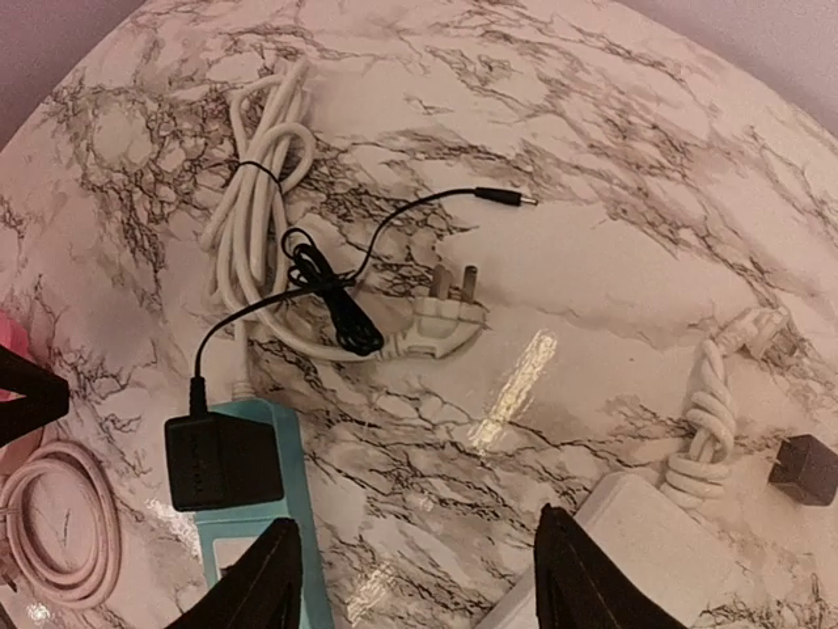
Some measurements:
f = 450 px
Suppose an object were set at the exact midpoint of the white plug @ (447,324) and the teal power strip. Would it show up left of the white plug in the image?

Yes

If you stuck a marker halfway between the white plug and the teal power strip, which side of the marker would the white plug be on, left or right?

Right

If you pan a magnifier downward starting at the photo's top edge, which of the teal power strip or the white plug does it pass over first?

The white plug

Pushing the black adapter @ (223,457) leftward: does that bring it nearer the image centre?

No

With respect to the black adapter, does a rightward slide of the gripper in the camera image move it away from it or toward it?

Away from it

